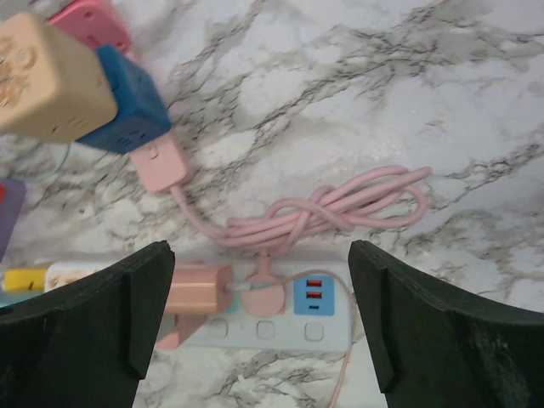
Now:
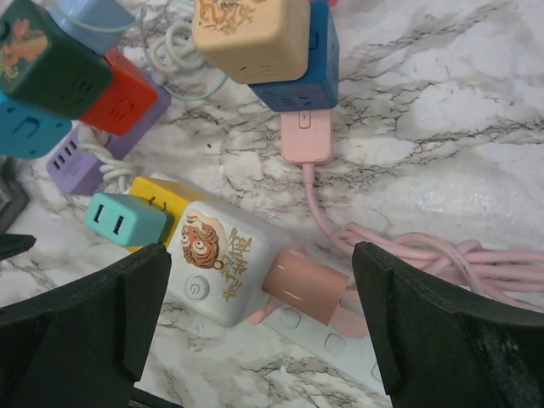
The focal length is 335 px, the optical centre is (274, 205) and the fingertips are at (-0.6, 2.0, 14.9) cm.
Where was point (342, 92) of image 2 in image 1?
[177, 113]
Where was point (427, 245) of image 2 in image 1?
[288, 207]
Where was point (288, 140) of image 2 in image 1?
[146, 174]
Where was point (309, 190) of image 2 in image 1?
[185, 209]
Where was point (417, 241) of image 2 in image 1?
[280, 208]
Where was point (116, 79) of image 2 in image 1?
out of view
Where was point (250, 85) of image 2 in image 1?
[78, 141]
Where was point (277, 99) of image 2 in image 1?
[113, 143]
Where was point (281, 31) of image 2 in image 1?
[61, 84]
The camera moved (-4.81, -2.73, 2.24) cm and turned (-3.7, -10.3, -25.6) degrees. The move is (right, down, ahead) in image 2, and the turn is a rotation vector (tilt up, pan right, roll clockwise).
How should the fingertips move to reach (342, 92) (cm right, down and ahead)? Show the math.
In image 1: (177, 113)
Lens distortion: small
Without the rotation = (177, 113) rotated by (3.7, 10.3, 25.6) degrees = (290, 72)
Shift in x = 290 - 342 = -52 px
Pixels from centre = 290 - 274 = 16 px
Depth = (focal length · move right - pixels from centre · move ahead) / shift = (335 · (-4.81) - 16 · 2.24) / (-52) = (-1611.35 - 35.84) / (-52) = -1647.19 / (-52) = 31.7 cm
Right of the camera = (x - centre x) · depth / focal length = (342 - 274) · 31.7 / 335 = 6.4 cm
Down from the camera = (y - centre y) · depth / focal length = (92 - 205) · 31.7 / 335 = -10.7 cm
From the fingertips = (right, down, depth) - fingertips = (6.4, -10.7, 31.7) - (-0.6, 2.0, 14.9) = (7.0, -12.7, 16.8) cm
Would the fingertips close on that exact spot? no
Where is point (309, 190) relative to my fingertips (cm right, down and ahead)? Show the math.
In image 1: (185, 209)
Lens distortion: small
Without the rotation = (185, 209) rotated by (3.7, 10.3, 25.6) degrees = (256, 163)
Shift in x = 256 - 309 = -53 px
Pixels from centre = 256 - 274 = -18 px
Depth = (focal length · move right - pixels from centre · move ahead) / shift = (335 · (-4.81) - (-18) · 2.24) / (-53) = (-1611.35 - (-40.32)) / (-53) = -1571.03 / (-53) = 29.6 cm
Right of the camera = (x - centre x) · depth / focal length = (309 - 274) · 29.6 / 335 = 3.1 cm
Down from the camera = (y - centre y) · depth / focal length = (190 - 205) · 29.6 / 335 = -1.3 cm
From the fingertips = (right, down, depth) - fingertips = (3.1, -1.3, 29.6) - (-0.6, 2.0, 14.9) = (3.7, -3.3, 14.7) cm
Would the fingertips close on that exact spot? no
